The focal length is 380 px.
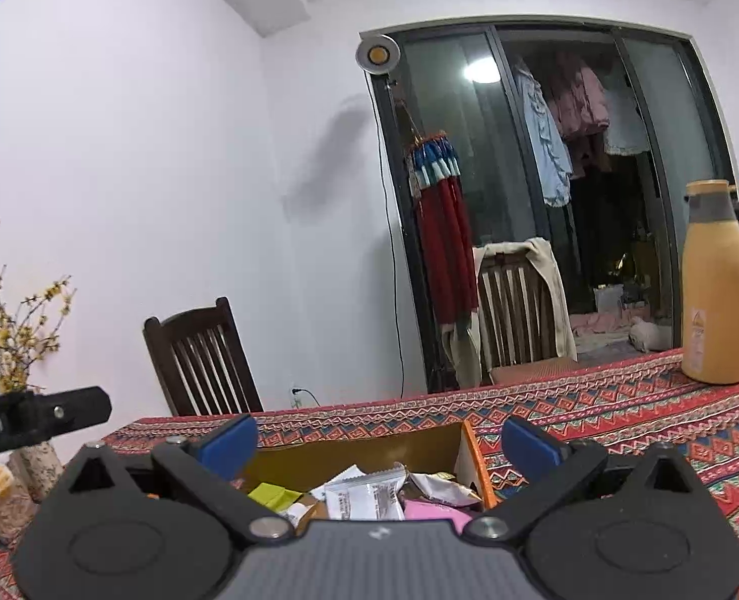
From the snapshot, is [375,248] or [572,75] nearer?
[375,248]

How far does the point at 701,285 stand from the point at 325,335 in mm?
1766

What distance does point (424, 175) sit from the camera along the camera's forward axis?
57.04 inches

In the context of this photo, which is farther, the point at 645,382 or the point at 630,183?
the point at 630,183

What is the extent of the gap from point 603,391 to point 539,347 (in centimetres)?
112.2

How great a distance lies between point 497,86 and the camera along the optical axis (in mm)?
1859

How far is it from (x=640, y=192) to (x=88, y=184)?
4.319m

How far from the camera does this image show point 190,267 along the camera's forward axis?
112.4 centimetres

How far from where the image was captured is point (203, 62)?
1.261 meters

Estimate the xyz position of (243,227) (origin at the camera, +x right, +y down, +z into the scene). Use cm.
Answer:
(-53.2, -31.3, 151.3)

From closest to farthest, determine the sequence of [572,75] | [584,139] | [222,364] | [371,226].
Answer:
[222,364] < [371,226] < [572,75] < [584,139]

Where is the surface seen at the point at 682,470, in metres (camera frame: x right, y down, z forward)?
(0.071, 0.037, 0.056)

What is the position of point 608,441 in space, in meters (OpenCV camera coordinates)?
(0.291, 0.166, 0.364)

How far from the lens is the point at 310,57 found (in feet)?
6.099

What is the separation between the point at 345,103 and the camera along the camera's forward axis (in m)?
1.871

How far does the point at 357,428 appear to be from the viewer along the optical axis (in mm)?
569

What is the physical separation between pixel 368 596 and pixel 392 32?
2422mm

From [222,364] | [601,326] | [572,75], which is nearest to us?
[222,364]

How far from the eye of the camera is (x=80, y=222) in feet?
2.244

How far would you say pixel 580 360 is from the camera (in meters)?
2.485

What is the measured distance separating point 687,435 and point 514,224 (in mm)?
1778

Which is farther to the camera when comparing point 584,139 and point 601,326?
point 601,326

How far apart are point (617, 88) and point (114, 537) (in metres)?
3.354
